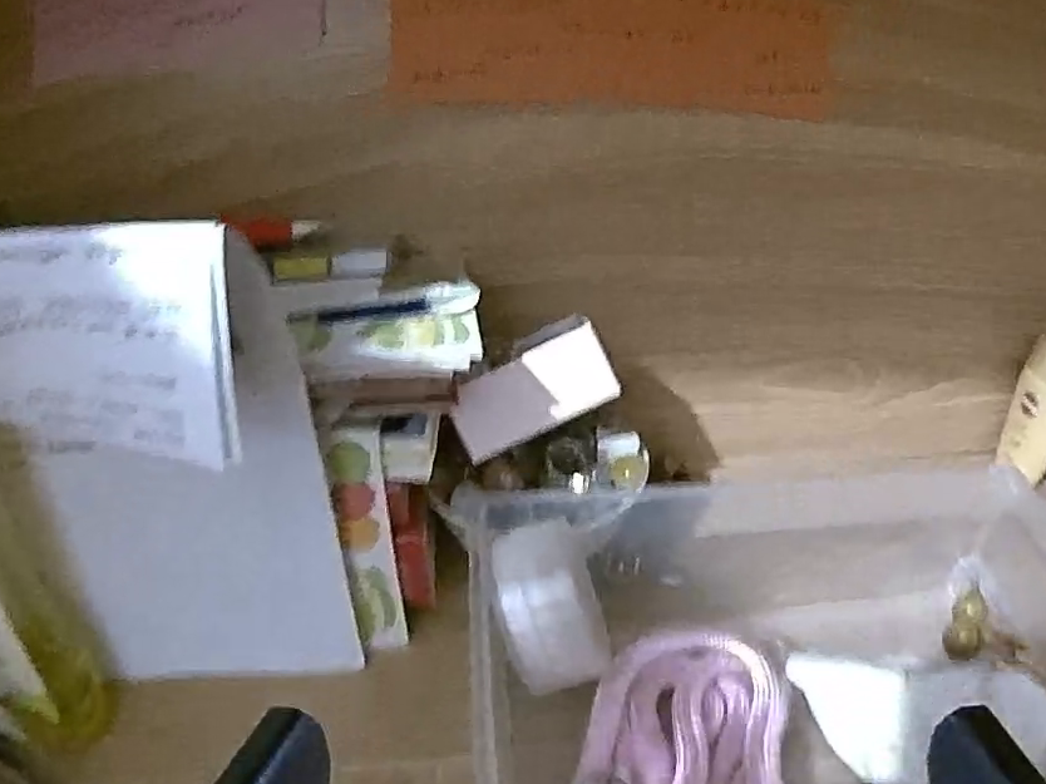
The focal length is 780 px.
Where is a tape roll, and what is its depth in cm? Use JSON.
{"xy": [551, 616], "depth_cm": 27.1}
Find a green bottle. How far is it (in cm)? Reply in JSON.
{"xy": [20, 655], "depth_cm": 22.5}
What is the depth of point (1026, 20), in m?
0.319
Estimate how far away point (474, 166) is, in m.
0.325
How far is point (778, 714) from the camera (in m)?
0.281
